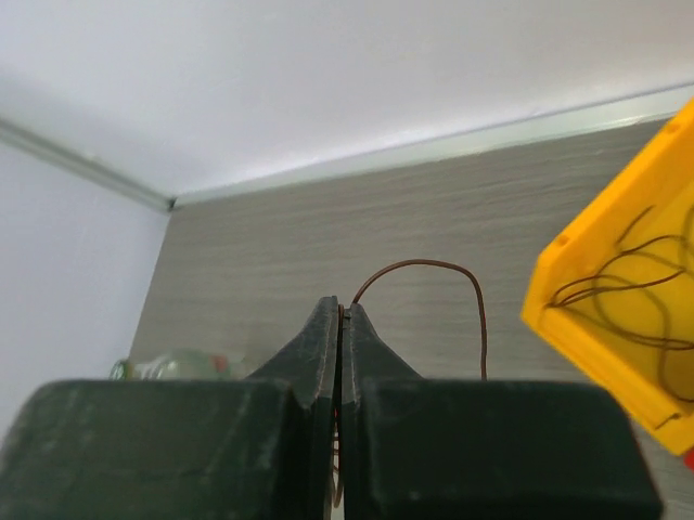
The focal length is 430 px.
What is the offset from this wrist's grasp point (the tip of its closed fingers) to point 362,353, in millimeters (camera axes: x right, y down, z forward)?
(6, 3, -53)

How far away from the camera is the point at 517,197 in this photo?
374mm

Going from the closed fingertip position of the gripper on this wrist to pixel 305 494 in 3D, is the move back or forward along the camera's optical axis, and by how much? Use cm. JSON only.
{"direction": "back", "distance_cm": 8.9}

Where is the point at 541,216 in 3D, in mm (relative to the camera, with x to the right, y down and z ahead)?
(163, -37, 356)

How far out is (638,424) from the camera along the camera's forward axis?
274mm

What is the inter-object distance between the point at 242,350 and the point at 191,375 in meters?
0.138

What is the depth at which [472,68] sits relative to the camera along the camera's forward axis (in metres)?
0.364

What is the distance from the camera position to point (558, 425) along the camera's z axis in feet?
0.107

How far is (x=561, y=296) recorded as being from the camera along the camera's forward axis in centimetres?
29.5

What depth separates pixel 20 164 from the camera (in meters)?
0.629

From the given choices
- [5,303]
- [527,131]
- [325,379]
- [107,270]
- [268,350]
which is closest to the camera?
[325,379]

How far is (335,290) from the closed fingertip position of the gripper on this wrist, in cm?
31.6

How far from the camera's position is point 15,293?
2.042 feet

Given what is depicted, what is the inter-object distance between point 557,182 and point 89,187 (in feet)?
2.307

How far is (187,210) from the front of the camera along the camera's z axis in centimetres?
71.7

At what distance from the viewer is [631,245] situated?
0.993ft

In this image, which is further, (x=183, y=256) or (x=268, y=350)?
(x=183, y=256)

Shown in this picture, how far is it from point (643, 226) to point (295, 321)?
34.2 centimetres

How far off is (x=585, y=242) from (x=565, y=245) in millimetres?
18

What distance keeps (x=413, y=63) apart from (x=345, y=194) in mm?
176

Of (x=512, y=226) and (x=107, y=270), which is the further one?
(x=107, y=270)

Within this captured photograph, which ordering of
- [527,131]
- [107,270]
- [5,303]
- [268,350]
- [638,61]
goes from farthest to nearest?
[107,270], [5,303], [268,350], [527,131], [638,61]

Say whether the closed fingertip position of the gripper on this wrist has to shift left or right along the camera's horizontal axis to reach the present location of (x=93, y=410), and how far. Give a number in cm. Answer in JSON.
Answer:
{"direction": "left", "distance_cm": 1.7}

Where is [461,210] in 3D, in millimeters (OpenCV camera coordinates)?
(107, -46, 404)

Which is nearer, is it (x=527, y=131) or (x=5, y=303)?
(x=527, y=131)

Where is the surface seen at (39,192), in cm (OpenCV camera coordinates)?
(-47.7, -10.4, 64.8)

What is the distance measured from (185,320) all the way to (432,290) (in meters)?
0.387
